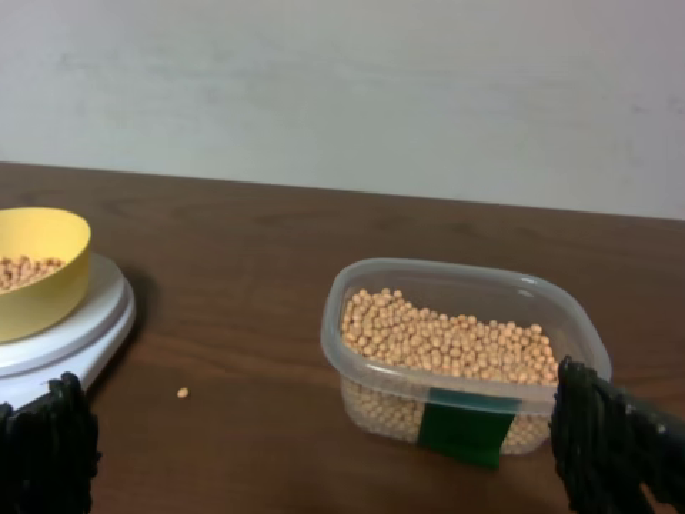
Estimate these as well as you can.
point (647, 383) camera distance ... 351 millimeters.
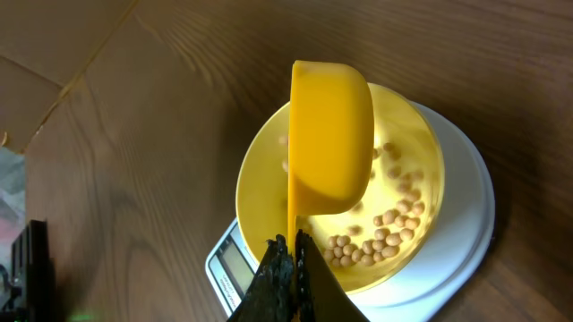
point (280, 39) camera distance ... 361 millimeters.
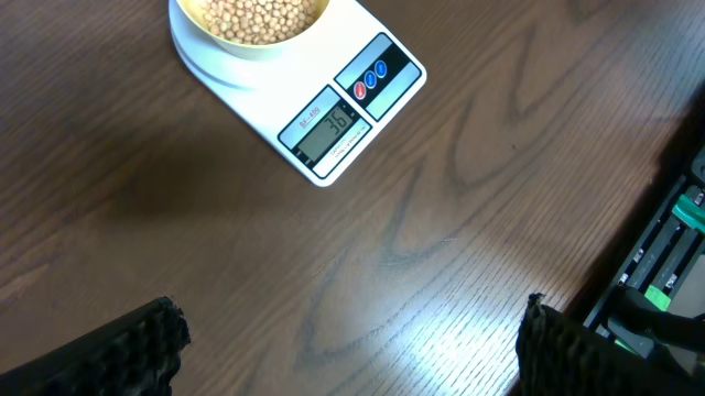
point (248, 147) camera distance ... 324 millimeters.
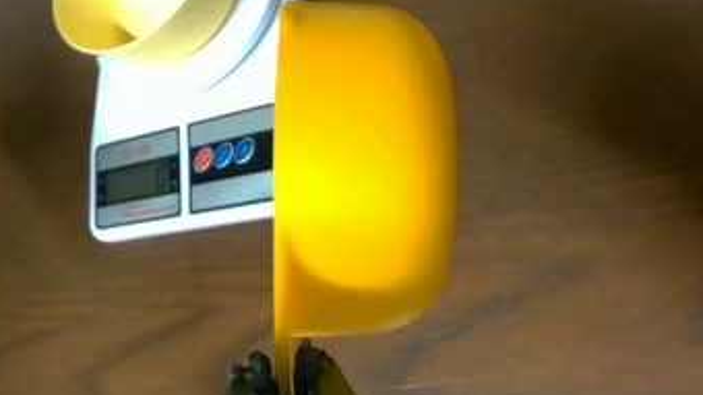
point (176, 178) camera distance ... 391 millimeters.
